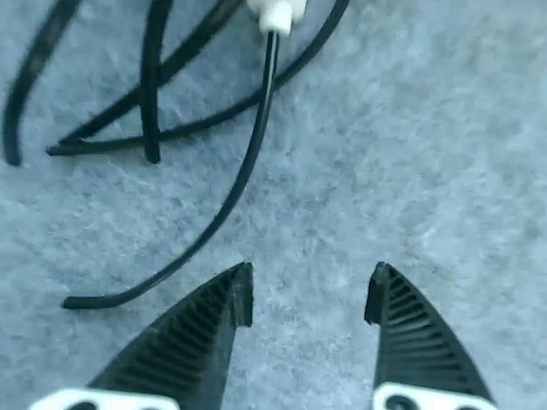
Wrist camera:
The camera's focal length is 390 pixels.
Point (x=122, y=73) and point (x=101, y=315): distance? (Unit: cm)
Around 8.6 centimeters.
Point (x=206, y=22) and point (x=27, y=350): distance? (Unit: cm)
Around 13.0 centimeters.
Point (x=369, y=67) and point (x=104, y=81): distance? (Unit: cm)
Around 9.2 centimeters.
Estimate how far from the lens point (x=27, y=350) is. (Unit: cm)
Depth: 14.5 centimeters.
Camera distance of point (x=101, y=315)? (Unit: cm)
I'd estimate 14.5 centimeters.
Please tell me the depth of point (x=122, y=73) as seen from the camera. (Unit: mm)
Maybe 137 millimeters.
